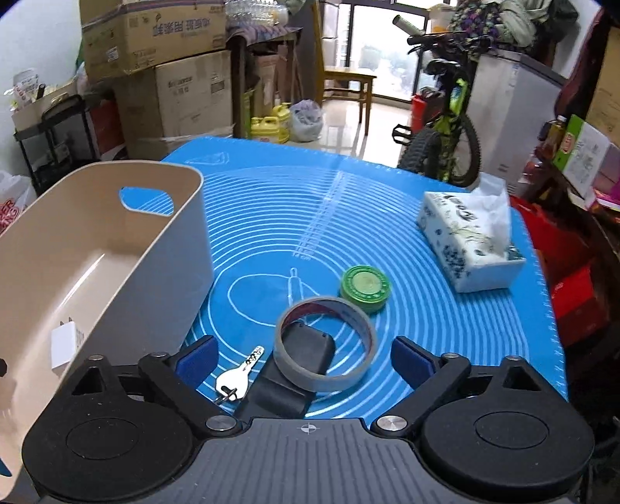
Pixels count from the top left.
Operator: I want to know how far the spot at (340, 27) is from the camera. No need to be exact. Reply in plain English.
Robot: The depth at the spot at (340, 27) is 2.01 m.
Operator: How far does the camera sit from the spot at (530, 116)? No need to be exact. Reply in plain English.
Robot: The range from the camera to the spot at (530, 116) is 0.83 m.
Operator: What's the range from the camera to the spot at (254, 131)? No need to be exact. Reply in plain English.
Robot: The depth of the spot at (254, 131) is 1.29 m.
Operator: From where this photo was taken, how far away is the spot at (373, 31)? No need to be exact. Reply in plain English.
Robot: The depth of the spot at (373, 31) is 2.02 m.
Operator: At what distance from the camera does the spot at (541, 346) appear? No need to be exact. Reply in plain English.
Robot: From where the picture was taken, the spot at (541, 346) is about 0.25 m away.
